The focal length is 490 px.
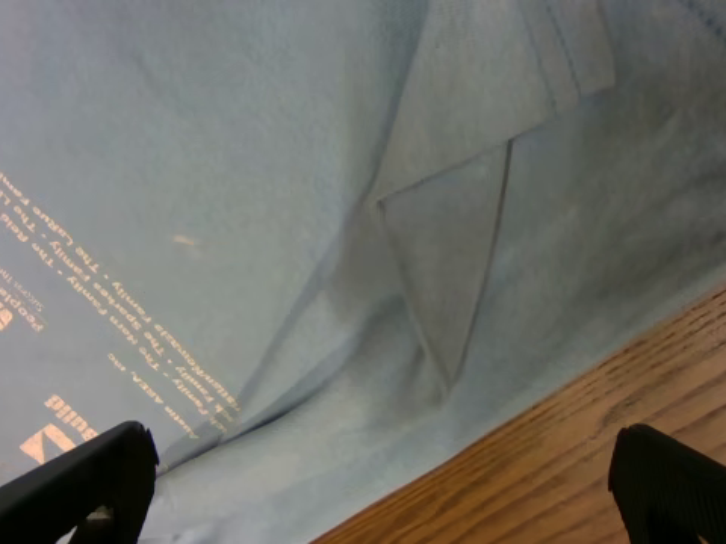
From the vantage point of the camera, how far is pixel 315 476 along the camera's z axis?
8.59 inches

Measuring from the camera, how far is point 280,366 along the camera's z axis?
0.198 metres

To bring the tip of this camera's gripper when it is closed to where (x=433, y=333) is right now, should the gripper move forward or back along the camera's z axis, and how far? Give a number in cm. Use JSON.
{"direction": "forward", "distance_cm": 7.3}

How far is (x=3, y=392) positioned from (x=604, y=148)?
30.8cm

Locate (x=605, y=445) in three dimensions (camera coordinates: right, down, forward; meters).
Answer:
(0.086, 0.061, 0.169)

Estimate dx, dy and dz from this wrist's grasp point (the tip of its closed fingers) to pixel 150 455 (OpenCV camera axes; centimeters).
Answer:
(-4.4, 0.1, 0.0)

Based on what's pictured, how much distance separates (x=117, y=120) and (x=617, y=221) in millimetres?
167

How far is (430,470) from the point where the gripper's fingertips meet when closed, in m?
0.117

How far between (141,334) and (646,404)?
0.655 feet

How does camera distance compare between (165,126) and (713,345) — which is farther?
(165,126)

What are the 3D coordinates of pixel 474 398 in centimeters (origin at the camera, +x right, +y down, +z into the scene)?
(3.9, 4.5, 17.2)

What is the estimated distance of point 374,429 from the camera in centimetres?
19.4

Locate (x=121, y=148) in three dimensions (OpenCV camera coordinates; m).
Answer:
(-0.087, -0.044, 0.179)

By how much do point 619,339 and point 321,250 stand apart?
0.324 feet

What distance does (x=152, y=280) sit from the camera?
20.1 cm

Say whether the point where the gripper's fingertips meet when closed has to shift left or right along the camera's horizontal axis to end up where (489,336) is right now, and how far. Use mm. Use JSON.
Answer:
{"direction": "right", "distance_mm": 38}

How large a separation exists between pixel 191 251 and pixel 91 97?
0.206 feet

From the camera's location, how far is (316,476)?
0.715ft

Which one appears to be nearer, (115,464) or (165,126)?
(115,464)

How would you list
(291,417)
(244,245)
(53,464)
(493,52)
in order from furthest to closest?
1. (291,417)
2. (244,245)
3. (493,52)
4. (53,464)

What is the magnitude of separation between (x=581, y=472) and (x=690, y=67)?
138 mm

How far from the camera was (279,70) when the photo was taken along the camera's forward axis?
14.9 centimetres

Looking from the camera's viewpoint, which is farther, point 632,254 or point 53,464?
point 632,254

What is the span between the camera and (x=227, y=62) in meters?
0.153

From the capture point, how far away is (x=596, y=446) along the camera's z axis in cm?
17.0

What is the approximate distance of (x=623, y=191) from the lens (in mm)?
130

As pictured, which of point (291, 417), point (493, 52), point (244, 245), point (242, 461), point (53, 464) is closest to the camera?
point (53, 464)
